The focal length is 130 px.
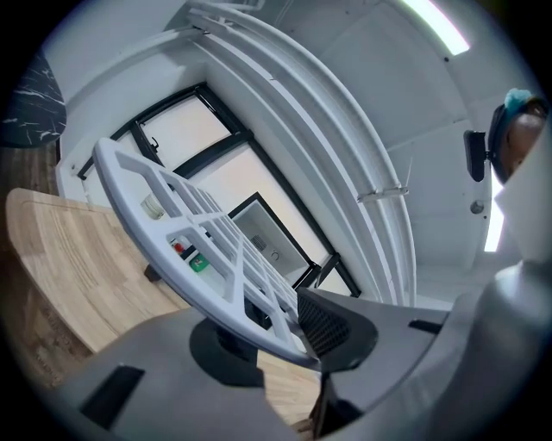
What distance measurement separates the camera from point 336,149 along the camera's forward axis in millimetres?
851

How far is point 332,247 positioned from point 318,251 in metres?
0.190

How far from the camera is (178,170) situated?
0.860 metres

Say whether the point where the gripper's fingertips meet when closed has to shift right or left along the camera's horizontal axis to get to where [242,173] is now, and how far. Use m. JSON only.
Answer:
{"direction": "left", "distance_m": 0.342}

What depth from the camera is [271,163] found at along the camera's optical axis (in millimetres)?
1218

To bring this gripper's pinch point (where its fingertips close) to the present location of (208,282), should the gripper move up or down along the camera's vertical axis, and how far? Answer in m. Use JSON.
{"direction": "down", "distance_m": 0.242}

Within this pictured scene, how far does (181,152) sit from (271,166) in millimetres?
846

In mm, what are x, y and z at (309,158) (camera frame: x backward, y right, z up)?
(-1056, 269, 566)

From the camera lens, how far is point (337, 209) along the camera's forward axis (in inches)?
45.50

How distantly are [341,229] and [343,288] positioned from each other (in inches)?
39.80

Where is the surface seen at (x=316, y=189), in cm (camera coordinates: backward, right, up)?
(-106.3, 32.7, 28.4)

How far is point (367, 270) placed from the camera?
134.5 centimetres

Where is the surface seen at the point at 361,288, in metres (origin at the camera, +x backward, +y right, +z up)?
(-1.595, 1.222, -0.982)

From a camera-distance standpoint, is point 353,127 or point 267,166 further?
point 267,166

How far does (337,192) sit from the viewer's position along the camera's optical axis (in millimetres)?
1170

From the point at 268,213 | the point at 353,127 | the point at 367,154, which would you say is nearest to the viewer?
the point at 268,213

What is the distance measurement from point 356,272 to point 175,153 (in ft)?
7.672

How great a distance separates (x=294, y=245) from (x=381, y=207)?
35.75 inches

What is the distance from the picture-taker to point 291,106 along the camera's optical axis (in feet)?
2.841

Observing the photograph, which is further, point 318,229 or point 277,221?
point 318,229

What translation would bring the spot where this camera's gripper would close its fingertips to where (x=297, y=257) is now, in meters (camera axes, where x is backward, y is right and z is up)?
(-0.466, 0.077, -0.106)

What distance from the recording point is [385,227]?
973 mm

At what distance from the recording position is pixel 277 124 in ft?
3.113

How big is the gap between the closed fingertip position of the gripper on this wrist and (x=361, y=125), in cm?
95.7

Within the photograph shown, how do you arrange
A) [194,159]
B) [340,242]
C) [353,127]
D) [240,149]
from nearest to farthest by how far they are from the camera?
1. [353,127]
2. [194,159]
3. [240,149]
4. [340,242]

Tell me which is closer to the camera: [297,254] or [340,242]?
[297,254]

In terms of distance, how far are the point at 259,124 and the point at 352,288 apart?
2.277 metres
